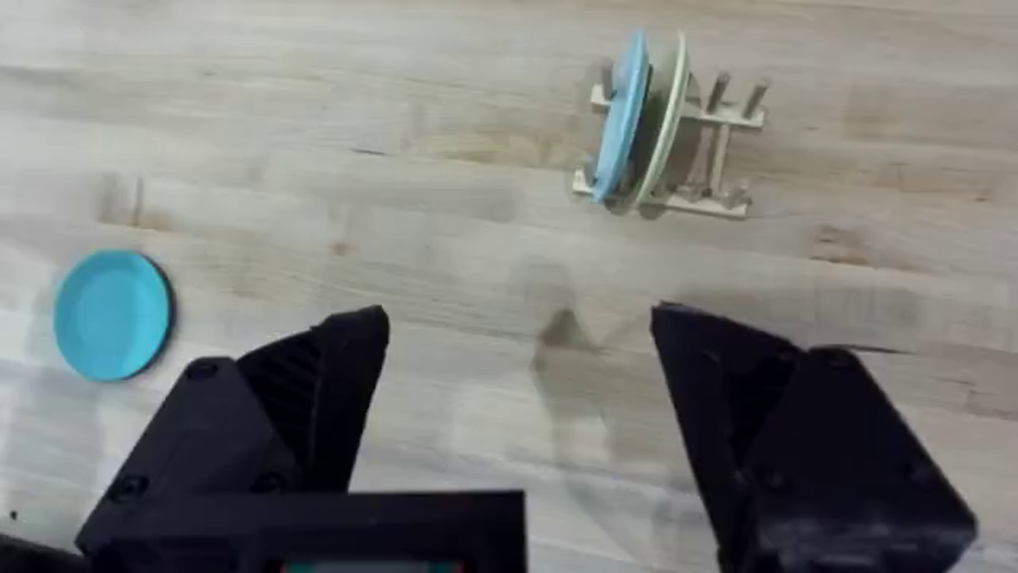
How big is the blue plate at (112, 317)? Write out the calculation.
Physical size: about 11.5 cm
Edge pixels: (112, 250), (112, 379)
Size in the image = 379 - 250 = 129 px
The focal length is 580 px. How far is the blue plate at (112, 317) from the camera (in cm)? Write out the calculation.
Distance from the camera = focal length * physical size / size in the image = 580 * 11.5 / 129 = 51.7 cm
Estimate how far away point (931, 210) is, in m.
0.410
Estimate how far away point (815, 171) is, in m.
0.426
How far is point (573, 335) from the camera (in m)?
0.446
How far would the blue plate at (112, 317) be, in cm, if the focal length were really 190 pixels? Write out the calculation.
Distance from the camera = focal length * physical size / size in the image = 190 * 11.5 / 129 = 16.9 cm
